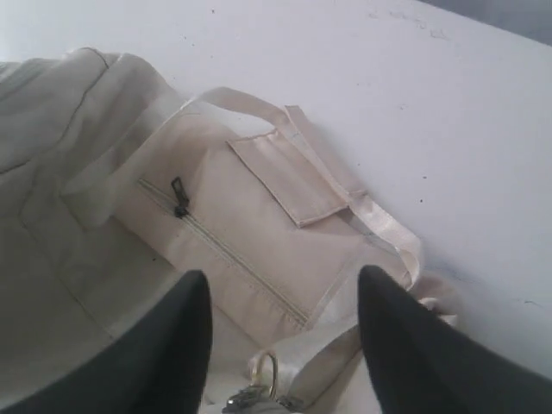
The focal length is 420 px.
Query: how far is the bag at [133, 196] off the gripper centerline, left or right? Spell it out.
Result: Left by twelve centimetres.
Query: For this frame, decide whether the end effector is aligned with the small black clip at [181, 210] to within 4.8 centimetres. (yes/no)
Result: No.
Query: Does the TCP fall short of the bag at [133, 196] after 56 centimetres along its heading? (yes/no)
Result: No.
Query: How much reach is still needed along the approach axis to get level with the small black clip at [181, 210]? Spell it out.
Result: Twenty-two centimetres.
